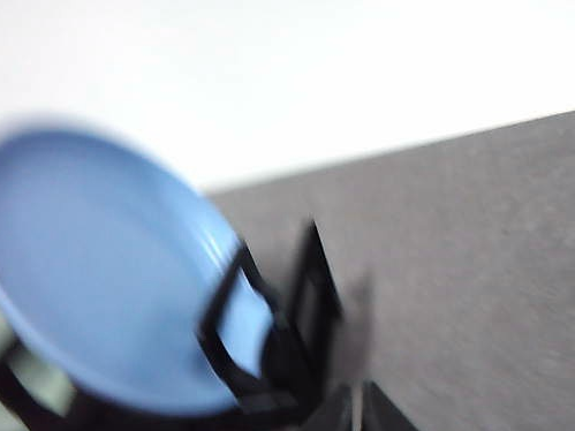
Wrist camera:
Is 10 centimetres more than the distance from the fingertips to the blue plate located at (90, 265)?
No
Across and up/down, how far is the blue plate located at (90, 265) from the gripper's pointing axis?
Left 15.4 centimetres, down 3.3 centimetres
